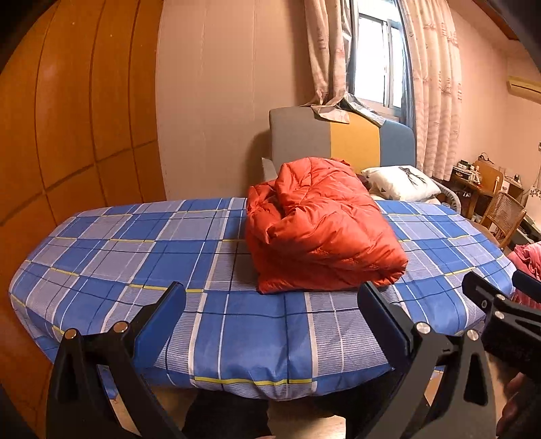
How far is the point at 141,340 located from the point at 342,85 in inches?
58.63

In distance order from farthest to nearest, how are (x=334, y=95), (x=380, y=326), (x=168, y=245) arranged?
1. (x=334, y=95)
2. (x=168, y=245)
3. (x=380, y=326)

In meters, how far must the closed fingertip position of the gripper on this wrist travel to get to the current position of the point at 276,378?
0.189

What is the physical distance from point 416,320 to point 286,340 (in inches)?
9.13

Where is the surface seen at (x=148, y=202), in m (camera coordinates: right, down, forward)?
(-0.898, -0.188, 1.368)

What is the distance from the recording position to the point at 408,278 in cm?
36.6

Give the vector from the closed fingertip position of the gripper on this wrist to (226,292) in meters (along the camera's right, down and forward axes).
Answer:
(-0.074, 0.078, 0.216)

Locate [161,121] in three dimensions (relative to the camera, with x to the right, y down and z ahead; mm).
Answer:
(-866, -849, 1359)

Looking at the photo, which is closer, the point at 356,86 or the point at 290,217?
the point at 290,217

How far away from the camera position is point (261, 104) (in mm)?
1351

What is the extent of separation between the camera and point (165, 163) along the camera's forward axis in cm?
154.0

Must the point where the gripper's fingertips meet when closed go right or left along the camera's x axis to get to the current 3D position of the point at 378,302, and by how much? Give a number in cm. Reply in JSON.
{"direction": "right", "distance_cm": 5.4}

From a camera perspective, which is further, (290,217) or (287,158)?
(287,158)

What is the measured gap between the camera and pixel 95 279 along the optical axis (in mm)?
334

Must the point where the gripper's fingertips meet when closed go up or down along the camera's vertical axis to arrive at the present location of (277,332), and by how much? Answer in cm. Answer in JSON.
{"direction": "down", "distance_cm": 12.0}

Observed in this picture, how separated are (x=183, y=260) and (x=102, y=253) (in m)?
0.251

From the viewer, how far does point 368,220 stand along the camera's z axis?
1.064 feet

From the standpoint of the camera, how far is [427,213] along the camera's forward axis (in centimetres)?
65.2

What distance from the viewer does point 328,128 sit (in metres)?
1.191

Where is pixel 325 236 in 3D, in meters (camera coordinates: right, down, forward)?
(0.079, 0.013, 0.292)

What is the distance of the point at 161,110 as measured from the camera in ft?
4.304

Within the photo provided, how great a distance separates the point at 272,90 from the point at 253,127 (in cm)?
32.0

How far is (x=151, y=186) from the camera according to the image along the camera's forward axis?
1403 millimetres

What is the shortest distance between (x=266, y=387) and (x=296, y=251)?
0.204 m

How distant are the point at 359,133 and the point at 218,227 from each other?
1.179m

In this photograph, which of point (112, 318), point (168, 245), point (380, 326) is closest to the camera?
point (380, 326)

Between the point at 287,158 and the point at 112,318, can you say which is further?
the point at 287,158
